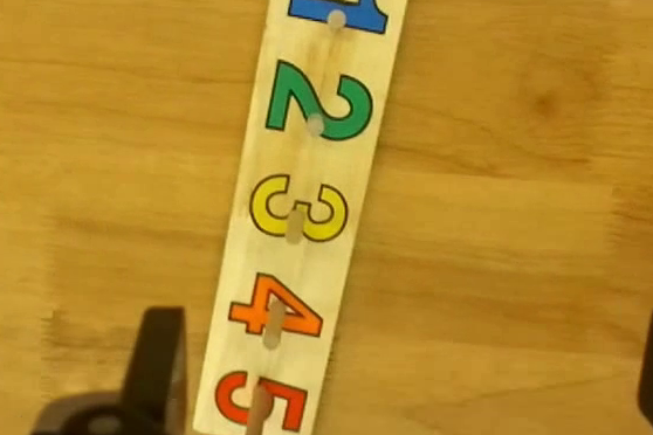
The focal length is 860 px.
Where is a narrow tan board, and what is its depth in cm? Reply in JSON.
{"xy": [324, 168], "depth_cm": 36.5}
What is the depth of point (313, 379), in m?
0.392
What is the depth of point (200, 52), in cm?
35.9
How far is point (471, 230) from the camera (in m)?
0.372
